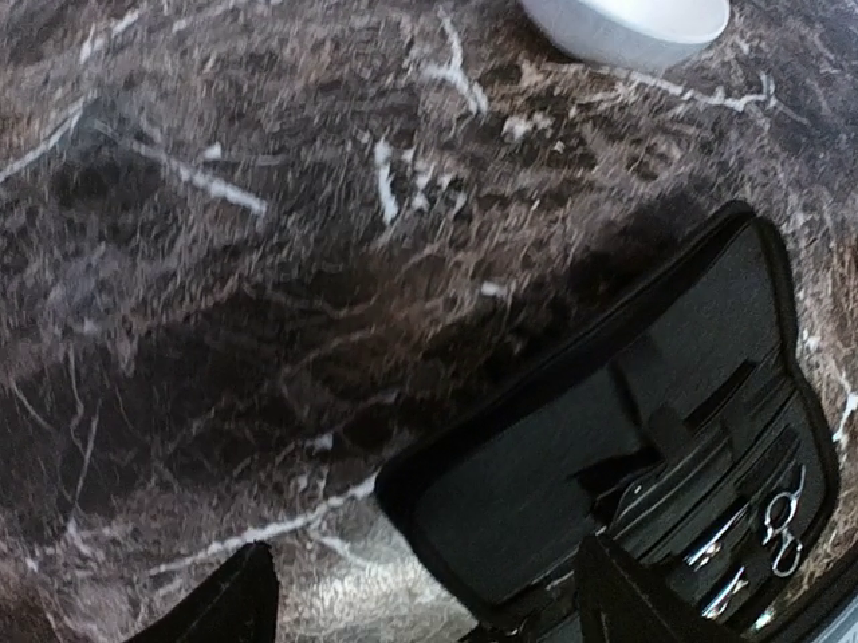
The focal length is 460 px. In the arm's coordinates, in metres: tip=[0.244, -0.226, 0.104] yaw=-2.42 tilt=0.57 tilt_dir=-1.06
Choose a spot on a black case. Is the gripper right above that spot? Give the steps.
Black case: at (677, 411)
Spot straight below the gripper: (402, 497)
Error right in the picture ≈ 0.125 m
Error up in the picture ≈ 0.025 m
Picture right, in the arm's axes = (cos(yaw), sin(yaw)) = (cos(-2.42), sin(-2.42)) = (-0.751, -0.661)
Picture up, in the arm's axes = (-sin(yaw), cos(yaw)) = (0.661, -0.751)
Move = error right × picture right + error up × picture up = 0.125 × (-0.751, -0.661) + 0.025 × (0.661, -0.751) = (-0.077, -0.101) m
New position = tip + move = (0.244, -0.226) + (-0.077, -0.101) = (0.167, -0.327) m
Length of the move = √((-0.077)² + (-0.101)²) = 0.127 m
Lined up (within 0.02 m)? 0.127 ≥ 0.02, so no
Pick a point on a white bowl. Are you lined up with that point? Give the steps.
White bowl: at (636, 34)
Spot straight below the gripper: (402, 497)
Error right in the picture ≈ 0.096 m
Error up in the picture ≈ 0.180 m
Picture right, in the arm's axes = (cos(yaw), sin(yaw)) = (cos(-2.42), sin(-2.42)) = (-0.751, -0.661)
Picture up, in the arm's axes = (-sin(yaw), cos(yaw)) = (0.661, -0.751)
Move = error right × picture right + error up × picture up = 0.096 × (-0.751, -0.661) + 0.180 × (0.661, -0.751) = (0.047, -0.199) m
New position = tip + move = (0.244, -0.226) + (0.047, -0.199) = (0.291, -0.425) m
Length of the move = √(0.047² + (-0.199)²) = 0.204 m
Lined up (within 0.02 m)? 0.204 ≥ 0.02, so no
